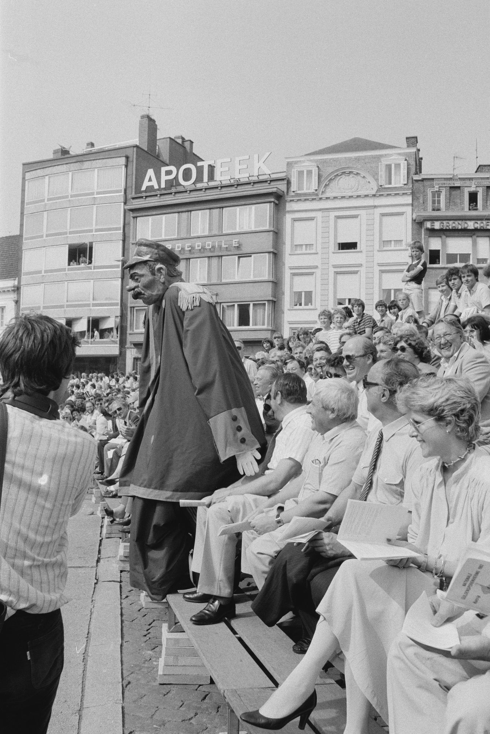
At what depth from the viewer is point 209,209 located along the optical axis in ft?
131

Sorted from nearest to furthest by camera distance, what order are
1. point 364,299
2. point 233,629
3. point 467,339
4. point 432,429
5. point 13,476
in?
point 13,476 → point 432,429 → point 233,629 → point 467,339 → point 364,299

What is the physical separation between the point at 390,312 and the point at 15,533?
474 inches

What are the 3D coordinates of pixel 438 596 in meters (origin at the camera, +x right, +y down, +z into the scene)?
(0.76, 0.91, 2.69)

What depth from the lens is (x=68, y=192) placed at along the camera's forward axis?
4491cm

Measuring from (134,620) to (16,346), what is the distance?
3780mm

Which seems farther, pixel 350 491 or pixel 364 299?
pixel 364 299

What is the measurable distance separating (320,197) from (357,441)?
35117 millimetres

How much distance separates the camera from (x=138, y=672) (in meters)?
4.31

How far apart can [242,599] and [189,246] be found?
122 ft

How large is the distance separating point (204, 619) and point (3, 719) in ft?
6.09

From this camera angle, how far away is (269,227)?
3831cm

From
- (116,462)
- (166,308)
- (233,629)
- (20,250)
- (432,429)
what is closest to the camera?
(432,429)

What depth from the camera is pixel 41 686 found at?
87.5 inches

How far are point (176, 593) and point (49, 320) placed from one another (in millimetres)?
2874

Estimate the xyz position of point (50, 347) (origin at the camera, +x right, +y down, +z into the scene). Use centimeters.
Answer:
(-65, -7, 228)

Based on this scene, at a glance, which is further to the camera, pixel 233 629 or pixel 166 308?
pixel 166 308

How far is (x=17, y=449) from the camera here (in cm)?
218

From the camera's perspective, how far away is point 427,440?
3.10 m

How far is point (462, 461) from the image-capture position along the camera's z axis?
3.07 m

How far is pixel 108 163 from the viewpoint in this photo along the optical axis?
44062mm

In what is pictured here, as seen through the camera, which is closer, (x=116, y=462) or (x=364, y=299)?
(x=116, y=462)

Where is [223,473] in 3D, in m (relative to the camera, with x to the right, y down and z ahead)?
(-0.15, 0.73, 4.65)
